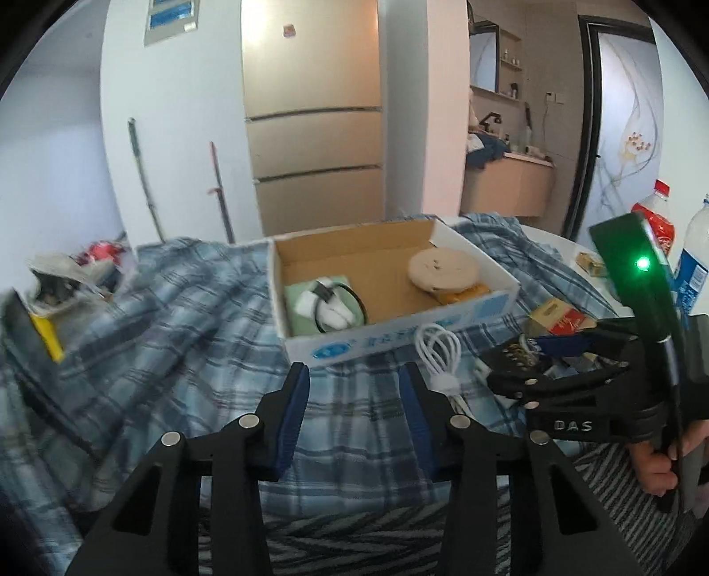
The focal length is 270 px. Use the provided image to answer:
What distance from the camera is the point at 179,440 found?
0.198 feet

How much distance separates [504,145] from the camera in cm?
112.4

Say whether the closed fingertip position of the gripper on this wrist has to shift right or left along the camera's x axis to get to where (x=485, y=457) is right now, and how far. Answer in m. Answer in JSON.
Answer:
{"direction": "right", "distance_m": 0.036}

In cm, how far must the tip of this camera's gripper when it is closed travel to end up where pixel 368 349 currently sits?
9.8

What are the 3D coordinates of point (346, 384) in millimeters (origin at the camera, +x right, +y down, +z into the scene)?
(-6, 69, 212)

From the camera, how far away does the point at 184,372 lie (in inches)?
7.84

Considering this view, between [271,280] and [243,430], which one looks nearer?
[243,430]

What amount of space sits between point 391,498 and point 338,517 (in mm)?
36

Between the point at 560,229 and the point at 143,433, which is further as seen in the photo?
the point at 560,229

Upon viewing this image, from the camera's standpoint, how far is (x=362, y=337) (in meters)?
0.216

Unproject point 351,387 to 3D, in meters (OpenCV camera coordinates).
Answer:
(-0.003, 0.070, 0.210)

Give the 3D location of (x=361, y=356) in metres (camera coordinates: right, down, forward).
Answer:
(0.006, 0.049, 0.231)

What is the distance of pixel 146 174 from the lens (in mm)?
1100

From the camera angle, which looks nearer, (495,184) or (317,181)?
(317,181)

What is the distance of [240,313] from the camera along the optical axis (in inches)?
11.10

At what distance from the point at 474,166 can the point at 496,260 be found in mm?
1159

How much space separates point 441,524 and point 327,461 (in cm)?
8.4

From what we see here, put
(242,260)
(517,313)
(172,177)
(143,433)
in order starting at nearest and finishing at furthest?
1. (143,433)
2. (517,313)
3. (242,260)
4. (172,177)

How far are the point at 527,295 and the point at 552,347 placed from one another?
135 millimetres

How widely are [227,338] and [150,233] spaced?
1.599 m

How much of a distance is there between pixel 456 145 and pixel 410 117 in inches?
10.60

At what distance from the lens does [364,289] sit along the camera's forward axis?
0.314 meters

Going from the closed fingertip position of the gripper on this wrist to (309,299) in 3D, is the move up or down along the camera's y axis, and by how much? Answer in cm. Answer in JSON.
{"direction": "up", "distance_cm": 3.4}

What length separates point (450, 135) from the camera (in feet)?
3.568

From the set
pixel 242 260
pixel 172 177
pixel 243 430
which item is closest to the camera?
pixel 243 430

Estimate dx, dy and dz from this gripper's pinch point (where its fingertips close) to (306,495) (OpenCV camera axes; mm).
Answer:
(-30, 89, 7)

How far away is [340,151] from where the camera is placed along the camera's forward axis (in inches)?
37.62
